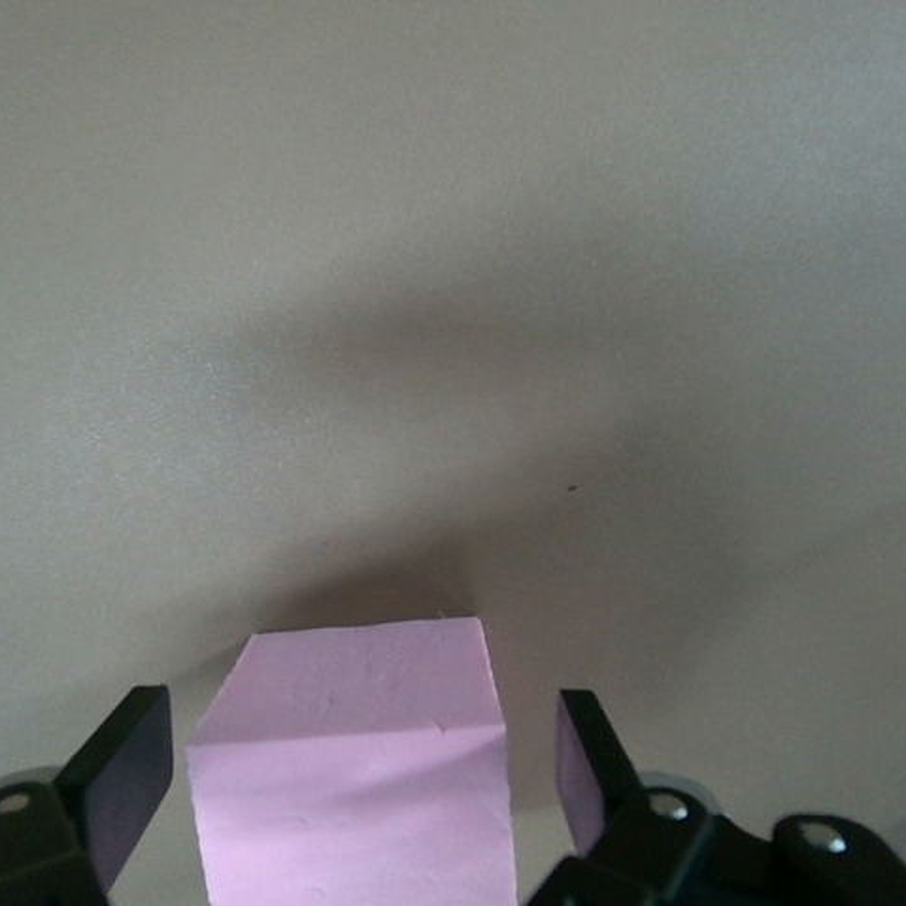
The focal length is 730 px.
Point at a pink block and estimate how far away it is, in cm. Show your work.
Position in the image: (350, 746)
Edge pixels: (191, 782), (504, 760)
Apparent size = √((504 - 191)² + (782 - 760)²) = 314 px
True size ≈ 6.2 cm
Depth = focal length · true size / apparent size = 730 · 6.2 / 314 = 14.4 cm
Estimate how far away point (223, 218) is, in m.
0.188
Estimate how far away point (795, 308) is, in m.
0.189
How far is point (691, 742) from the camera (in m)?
0.204
